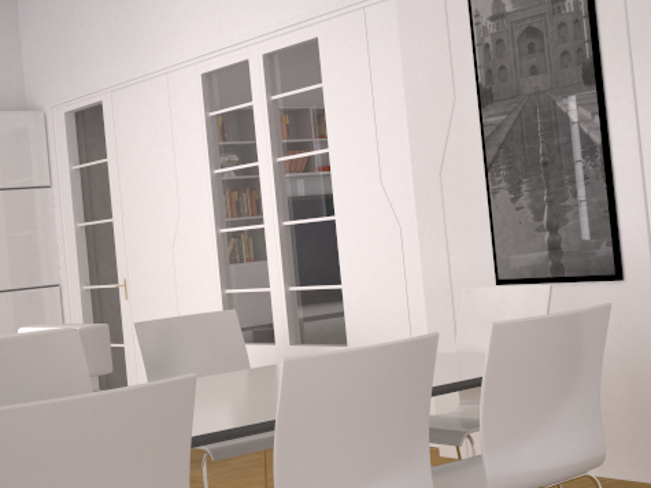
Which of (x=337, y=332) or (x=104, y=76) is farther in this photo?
(x=104, y=76)

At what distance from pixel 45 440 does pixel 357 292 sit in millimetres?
4685

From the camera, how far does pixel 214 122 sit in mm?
8253

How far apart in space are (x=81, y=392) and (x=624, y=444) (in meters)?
2.36

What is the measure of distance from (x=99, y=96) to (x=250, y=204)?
2159mm

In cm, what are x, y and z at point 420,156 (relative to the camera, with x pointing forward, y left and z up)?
(627, -49, 45)

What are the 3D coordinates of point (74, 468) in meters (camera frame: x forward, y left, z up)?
(2.49, 0.50, -0.45)

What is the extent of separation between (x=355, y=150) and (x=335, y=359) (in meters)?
4.21

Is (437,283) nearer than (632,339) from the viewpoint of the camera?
No

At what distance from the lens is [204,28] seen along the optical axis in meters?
8.17

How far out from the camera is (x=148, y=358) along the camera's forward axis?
15.8ft

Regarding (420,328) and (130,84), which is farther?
(130,84)

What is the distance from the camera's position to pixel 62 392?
4.58 m

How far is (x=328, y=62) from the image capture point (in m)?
7.10

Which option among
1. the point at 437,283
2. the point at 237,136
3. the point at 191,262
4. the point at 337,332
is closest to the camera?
the point at 437,283

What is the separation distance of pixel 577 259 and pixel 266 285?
9.50ft

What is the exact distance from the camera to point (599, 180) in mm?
5295

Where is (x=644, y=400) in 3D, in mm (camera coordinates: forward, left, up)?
(5221, -1376, -675)

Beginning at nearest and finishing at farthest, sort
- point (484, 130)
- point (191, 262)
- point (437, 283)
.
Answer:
point (484, 130)
point (437, 283)
point (191, 262)

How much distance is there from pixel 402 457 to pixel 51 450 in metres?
0.95

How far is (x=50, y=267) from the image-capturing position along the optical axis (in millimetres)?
10274

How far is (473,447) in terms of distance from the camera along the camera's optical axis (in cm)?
417

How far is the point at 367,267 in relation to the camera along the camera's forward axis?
6.96 meters
